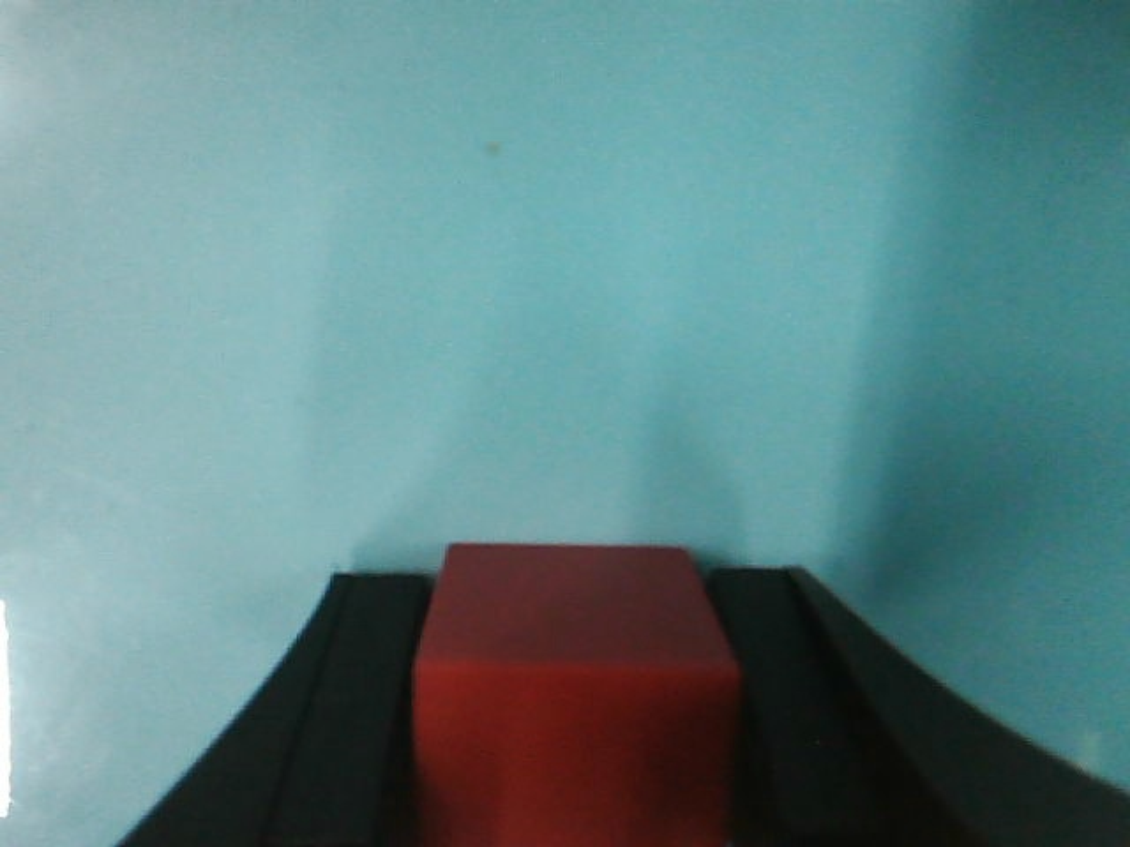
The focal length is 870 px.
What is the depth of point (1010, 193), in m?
0.132
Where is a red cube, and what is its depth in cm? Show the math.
Pixel: (574, 706)
Edges: (415, 696), (738, 696)
Size in pixels = 738 - 415 = 323 px
Real size ~ 3.4 cm
Distance = focal length * real size / size in pixels = 870 * 3.4 / 323 = 9.2 cm
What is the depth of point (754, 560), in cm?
13.8
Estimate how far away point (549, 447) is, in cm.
13.5
